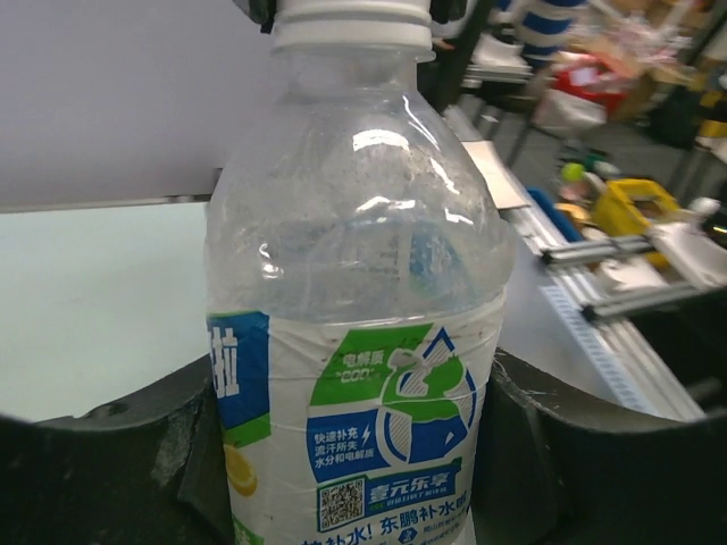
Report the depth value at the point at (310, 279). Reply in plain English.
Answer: Maybe 0.080 m.
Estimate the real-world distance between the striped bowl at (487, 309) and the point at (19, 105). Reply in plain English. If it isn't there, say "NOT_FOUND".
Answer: NOT_FOUND
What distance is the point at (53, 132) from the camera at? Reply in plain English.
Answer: Its depth is about 0.609 m.
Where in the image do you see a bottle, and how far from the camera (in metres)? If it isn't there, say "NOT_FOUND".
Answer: (357, 342), 0.082 m
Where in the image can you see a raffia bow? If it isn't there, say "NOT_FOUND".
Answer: NOT_FOUND
